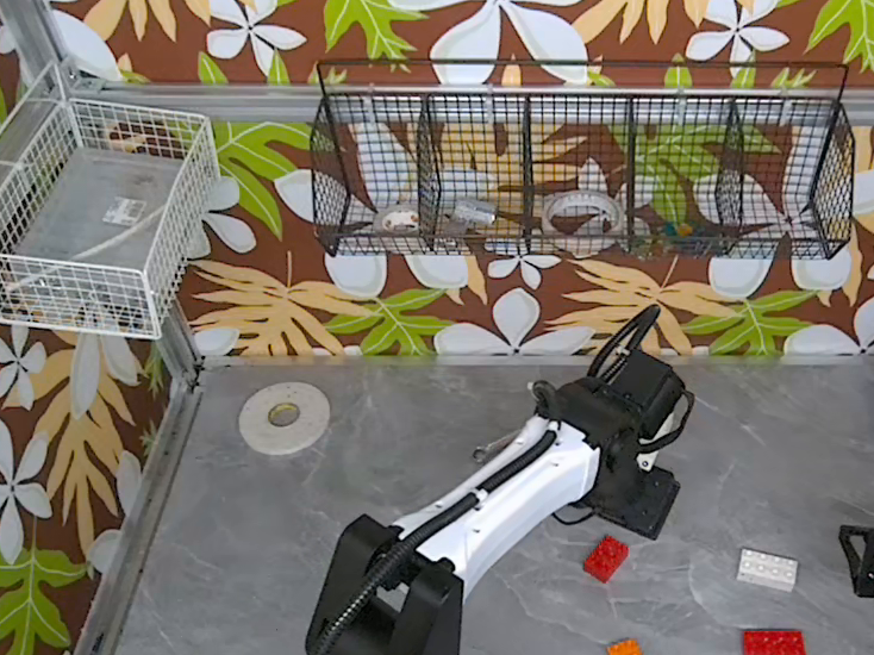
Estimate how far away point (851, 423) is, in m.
1.171
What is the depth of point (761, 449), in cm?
113.9
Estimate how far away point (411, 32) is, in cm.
90.6
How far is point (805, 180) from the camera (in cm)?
100.1
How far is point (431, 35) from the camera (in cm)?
90.8
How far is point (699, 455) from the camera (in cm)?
113.2
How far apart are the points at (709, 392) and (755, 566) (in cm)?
29.6
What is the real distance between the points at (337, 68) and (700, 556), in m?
0.679
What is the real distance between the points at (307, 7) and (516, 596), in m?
0.658
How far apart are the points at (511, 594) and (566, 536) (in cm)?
10.3
